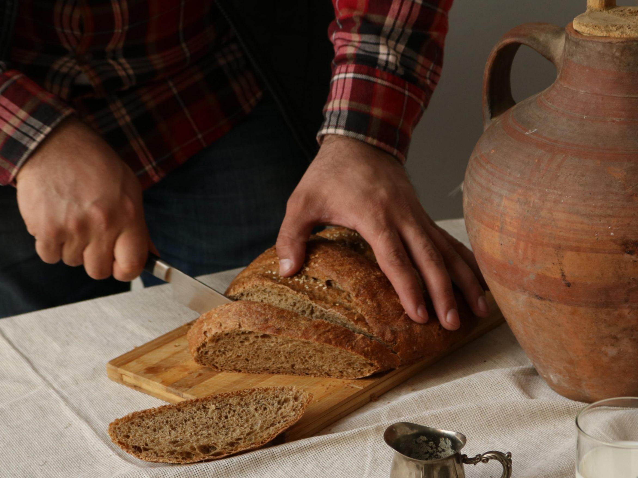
the surface at column 561, row 274 range from camera (meters): 0.862
sensor-to-knife distance (meters): 1.095
sensor-to-shirt cuff at column 373, row 108 distance (meters): 1.116
distance camera to the wooden cutting board (meters): 1.001
depth at the loaf of bread at column 319, row 317 (meters): 1.030
estimated 3D distance, the surface at column 5, row 145 to the shirt cuff at column 373, row 108 (meters): 0.338
estimated depth of the surface at column 305, row 347 (meters): 0.995
